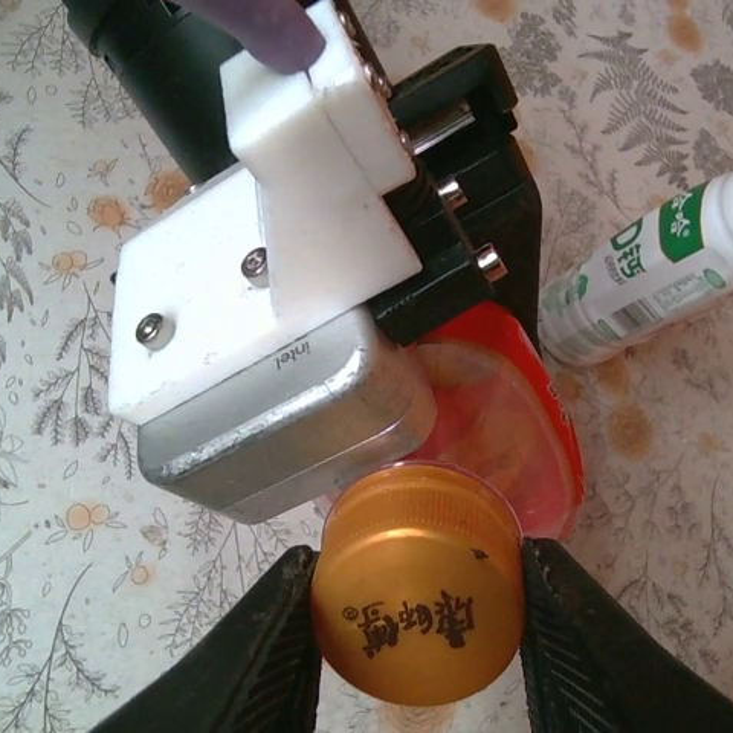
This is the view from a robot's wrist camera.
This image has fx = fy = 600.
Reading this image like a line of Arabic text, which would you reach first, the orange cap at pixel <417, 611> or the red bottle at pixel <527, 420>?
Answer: The red bottle.
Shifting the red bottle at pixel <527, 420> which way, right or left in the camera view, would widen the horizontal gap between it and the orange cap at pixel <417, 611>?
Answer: Right.
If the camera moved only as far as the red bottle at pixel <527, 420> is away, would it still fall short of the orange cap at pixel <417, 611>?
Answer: No.
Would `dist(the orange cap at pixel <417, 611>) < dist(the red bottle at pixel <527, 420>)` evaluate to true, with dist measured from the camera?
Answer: Yes.
